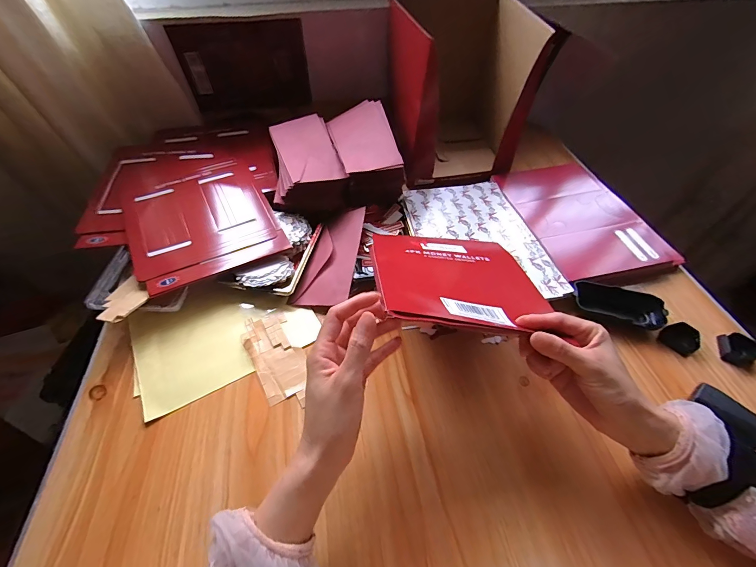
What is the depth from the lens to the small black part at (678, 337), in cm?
44.2
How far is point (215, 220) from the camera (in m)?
0.537
